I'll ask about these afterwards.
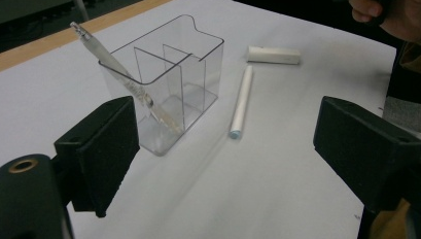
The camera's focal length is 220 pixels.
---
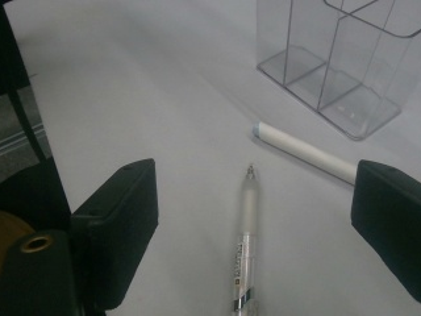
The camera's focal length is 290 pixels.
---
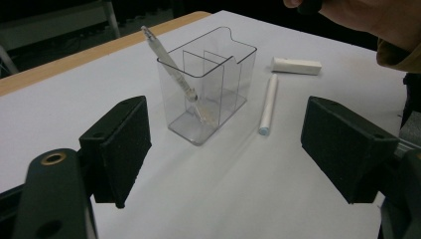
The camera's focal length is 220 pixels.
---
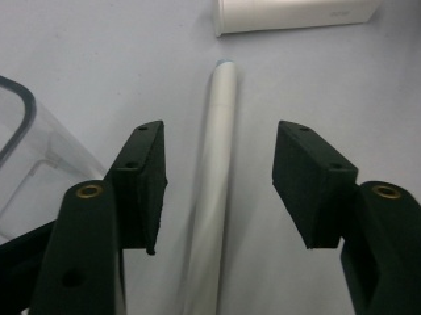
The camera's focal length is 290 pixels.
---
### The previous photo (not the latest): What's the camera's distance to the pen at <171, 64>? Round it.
9 inches

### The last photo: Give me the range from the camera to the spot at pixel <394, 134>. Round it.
6 inches

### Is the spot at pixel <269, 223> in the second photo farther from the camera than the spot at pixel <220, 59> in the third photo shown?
no

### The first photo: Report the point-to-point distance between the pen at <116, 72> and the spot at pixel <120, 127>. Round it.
5 inches

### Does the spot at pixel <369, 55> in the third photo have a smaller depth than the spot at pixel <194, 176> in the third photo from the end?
no

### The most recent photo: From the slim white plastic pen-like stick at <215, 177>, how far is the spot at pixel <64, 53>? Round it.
5 inches

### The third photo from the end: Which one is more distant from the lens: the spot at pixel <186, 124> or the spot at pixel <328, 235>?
the spot at pixel <186, 124>

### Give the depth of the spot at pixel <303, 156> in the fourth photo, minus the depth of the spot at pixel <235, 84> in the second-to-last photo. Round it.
-8 inches

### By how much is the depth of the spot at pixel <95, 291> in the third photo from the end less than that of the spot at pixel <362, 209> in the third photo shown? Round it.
6 inches

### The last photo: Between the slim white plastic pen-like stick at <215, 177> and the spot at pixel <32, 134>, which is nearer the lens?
the slim white plastic pen-like stick at <215, 177>

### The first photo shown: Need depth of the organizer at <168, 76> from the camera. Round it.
8 inches

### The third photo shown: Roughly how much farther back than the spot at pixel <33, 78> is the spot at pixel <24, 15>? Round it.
46 inches

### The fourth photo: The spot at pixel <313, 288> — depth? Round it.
5 inches

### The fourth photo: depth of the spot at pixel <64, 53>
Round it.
6 inches

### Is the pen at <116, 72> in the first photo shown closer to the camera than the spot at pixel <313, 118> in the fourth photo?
no

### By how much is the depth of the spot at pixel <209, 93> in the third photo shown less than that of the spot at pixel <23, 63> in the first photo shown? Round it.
5 inches

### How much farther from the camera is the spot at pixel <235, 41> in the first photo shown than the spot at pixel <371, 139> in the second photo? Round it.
9 inches

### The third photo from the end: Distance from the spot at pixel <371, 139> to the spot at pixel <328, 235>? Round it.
4 inches

